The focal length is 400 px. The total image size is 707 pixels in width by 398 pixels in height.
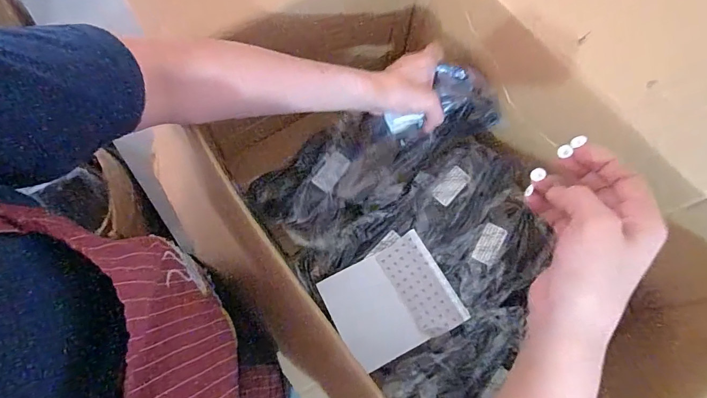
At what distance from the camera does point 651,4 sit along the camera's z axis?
1.516 ft

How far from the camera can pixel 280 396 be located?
0.465 metres

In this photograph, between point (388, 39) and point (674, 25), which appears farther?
point (388, 39)

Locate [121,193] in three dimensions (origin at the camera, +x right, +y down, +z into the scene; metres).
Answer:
(-0.334, -0.007, 0.574)

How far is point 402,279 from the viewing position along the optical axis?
0.511 m

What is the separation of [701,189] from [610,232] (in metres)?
0.253

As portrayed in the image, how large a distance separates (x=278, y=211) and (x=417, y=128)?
0.727 ft

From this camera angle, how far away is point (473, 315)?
0.518 metres

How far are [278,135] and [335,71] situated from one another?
0.765 feet

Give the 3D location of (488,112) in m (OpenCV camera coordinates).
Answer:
(0.193, -0.124, 0.575)

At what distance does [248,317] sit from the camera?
0.426m

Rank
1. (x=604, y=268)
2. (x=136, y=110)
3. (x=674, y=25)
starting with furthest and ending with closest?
(x=674, y=25)
(x=136, y=110)
(x=604, y=268)

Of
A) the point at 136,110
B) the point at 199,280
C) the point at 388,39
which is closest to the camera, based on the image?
the point at 136,110

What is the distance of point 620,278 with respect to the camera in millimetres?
245

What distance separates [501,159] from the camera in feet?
1.959

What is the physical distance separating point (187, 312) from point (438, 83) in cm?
40.6

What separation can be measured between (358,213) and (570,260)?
1.104ft

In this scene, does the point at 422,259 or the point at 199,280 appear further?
the point at 422,259

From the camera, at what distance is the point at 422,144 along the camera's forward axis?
56.7 cm

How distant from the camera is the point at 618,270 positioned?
0.804ft

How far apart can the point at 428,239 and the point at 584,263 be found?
0.306 m

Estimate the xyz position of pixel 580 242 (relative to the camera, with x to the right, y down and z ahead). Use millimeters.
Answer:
(146, 28, 259)

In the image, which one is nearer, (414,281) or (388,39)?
(414,281)
